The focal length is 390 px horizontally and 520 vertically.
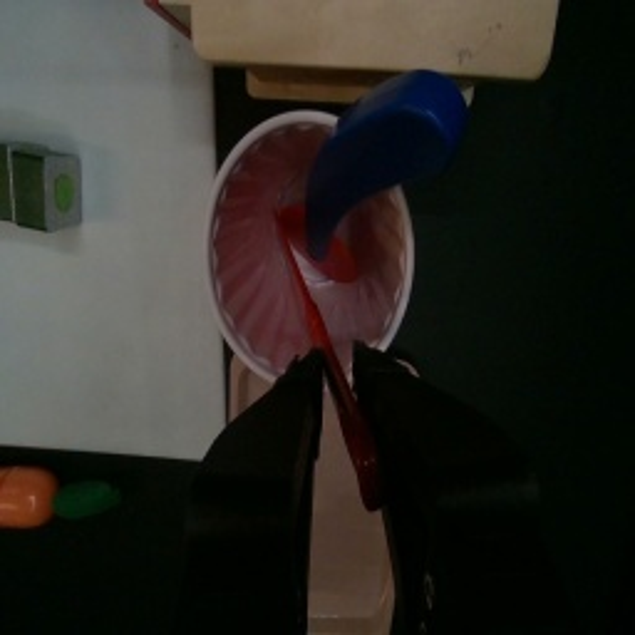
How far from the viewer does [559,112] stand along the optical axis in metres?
0.265

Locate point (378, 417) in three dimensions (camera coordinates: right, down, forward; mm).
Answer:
(16, 20, 104)

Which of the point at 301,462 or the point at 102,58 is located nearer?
the point at 301,462

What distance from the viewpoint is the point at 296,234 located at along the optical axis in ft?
0.850

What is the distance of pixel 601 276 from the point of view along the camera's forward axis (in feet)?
0.948

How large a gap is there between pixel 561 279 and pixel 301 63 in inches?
9.25

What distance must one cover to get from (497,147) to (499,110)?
0.060 ft

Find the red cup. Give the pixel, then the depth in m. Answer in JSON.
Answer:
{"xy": [251, 236], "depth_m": 0.231}

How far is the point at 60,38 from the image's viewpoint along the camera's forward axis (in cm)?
26.4

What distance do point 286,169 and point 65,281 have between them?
7.98 inches

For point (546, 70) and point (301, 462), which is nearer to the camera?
point (301, 462)

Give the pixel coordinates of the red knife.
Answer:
[318,326]

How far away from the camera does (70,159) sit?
10.72 inches

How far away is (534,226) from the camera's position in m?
0.282

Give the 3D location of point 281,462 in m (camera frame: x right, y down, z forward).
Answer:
(-0.008, 0.021, 0.077)

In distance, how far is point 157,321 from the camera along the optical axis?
309mm

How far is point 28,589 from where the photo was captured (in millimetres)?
376

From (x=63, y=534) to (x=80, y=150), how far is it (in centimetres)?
26.4

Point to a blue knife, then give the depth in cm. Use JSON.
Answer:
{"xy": [383, 137], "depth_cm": 12.6}
